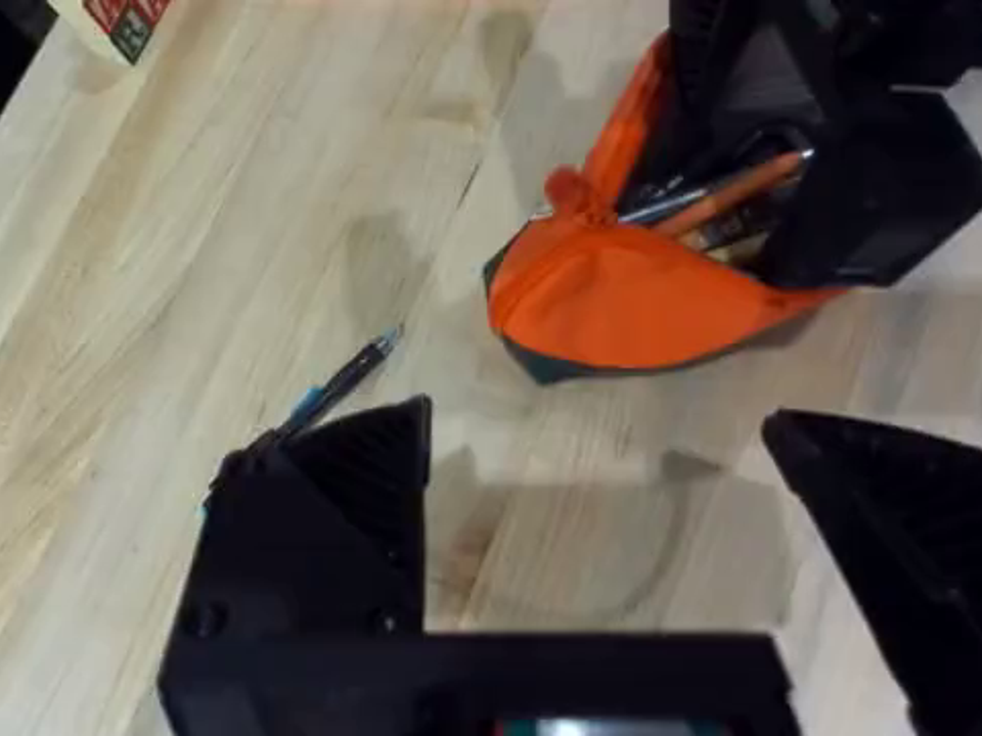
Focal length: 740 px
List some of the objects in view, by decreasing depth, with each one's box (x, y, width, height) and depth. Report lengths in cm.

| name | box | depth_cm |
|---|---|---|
| black pen | [276, 325, 127, 115] | 40.8 |
| orange pencil case | [485, 37, 358, 345] | 33.4 |

